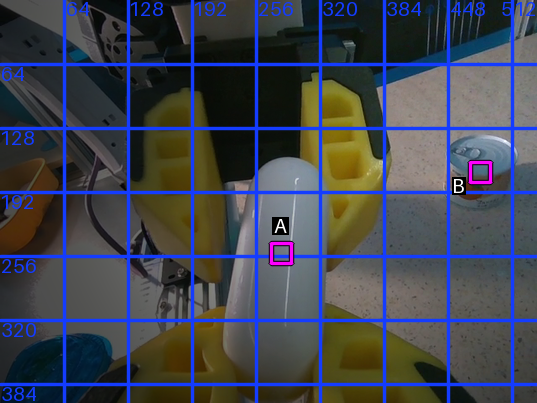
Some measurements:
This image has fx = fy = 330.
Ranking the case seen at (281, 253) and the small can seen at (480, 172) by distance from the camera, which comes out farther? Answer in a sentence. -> For the case seen at (281, 253) versus the small can seen at (480, 172), the deeper object is the small can.
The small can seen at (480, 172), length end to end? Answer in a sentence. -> A ruler laid along the small can seen at (480, 172) would read about 96mm.
